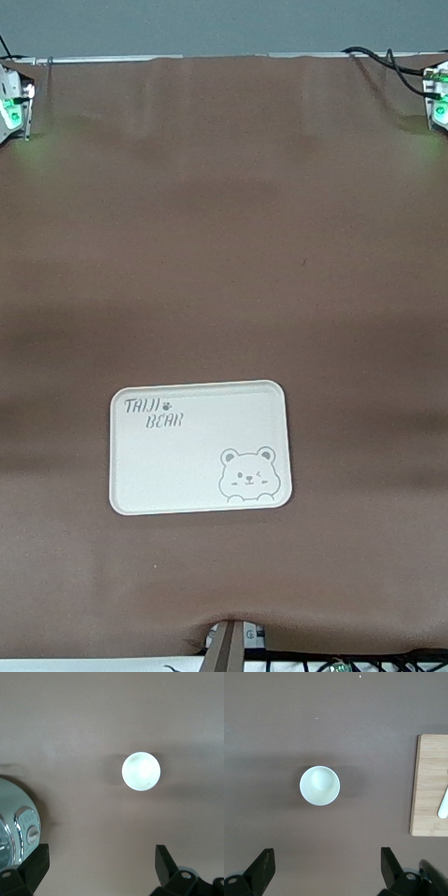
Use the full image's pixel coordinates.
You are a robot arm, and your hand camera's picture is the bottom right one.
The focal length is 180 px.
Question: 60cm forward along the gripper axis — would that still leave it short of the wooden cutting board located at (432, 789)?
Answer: Nope

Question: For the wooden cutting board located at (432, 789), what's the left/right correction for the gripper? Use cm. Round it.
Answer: Right by 22cm

